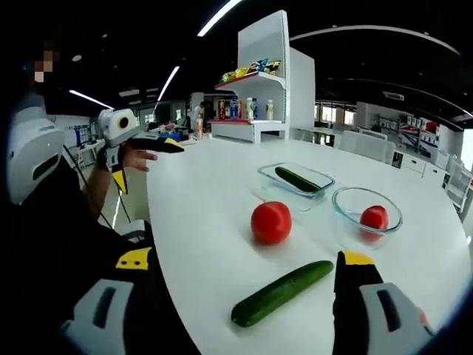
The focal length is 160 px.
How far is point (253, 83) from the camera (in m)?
1.156
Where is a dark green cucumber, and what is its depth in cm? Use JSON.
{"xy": [304, 185], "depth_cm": 40.4}
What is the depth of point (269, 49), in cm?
107.4
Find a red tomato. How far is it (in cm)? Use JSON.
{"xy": [271, 222], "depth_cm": 23.7}
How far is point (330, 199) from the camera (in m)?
0.388
